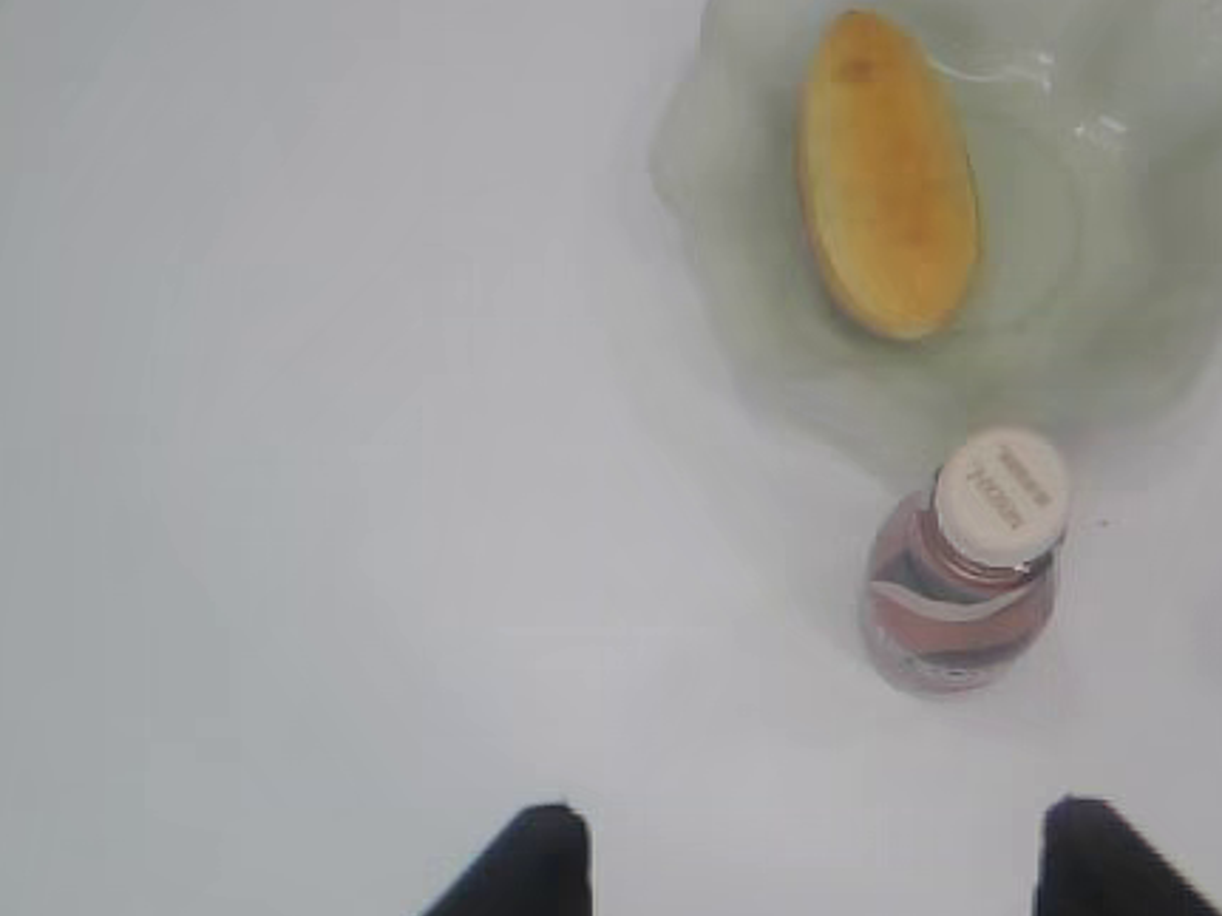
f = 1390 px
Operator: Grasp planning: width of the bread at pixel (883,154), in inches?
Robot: Roughly 2.2 in.
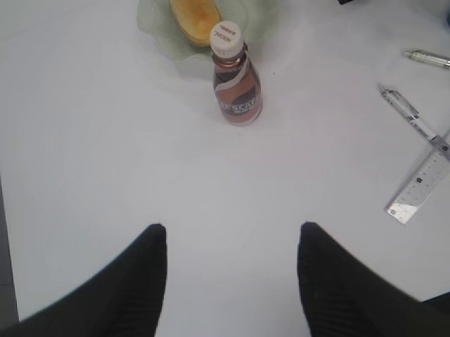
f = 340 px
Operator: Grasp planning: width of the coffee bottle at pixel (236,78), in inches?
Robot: Roughly 1.8 in.
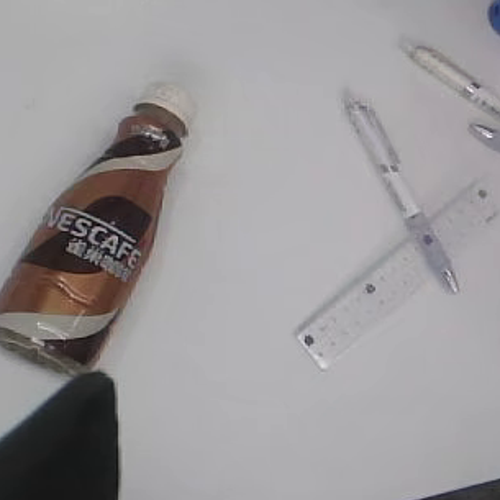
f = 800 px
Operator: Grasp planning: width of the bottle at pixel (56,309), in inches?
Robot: Roughly 2.1 in.
